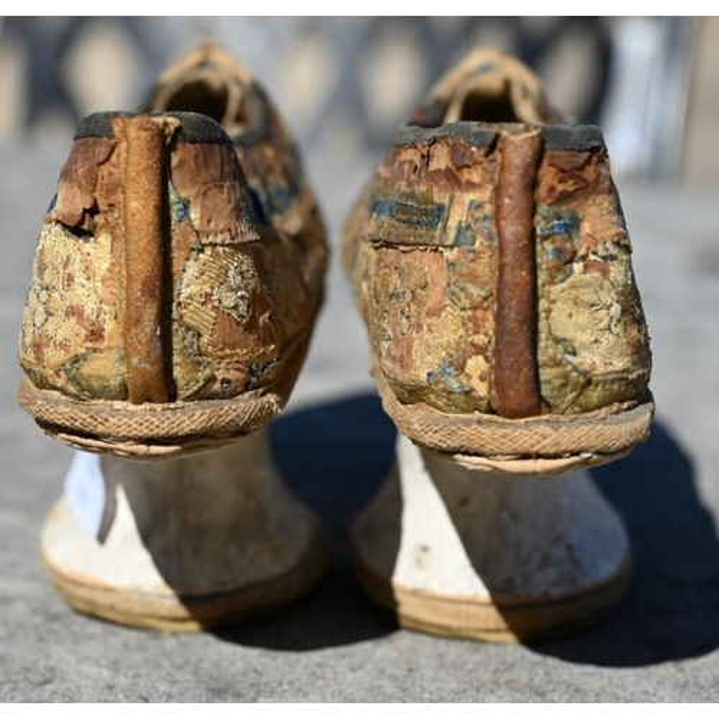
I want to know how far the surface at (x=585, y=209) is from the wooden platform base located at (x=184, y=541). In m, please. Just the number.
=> 0.153
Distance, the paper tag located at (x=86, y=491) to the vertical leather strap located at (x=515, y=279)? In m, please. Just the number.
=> 0.162
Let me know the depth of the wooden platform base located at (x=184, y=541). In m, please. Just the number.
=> 0.499
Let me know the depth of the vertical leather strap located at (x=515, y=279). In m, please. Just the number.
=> 0.413
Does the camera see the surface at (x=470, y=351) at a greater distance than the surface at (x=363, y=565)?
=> No.
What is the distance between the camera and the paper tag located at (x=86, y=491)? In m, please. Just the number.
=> 0.515
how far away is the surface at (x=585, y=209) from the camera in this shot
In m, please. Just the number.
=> 0.420
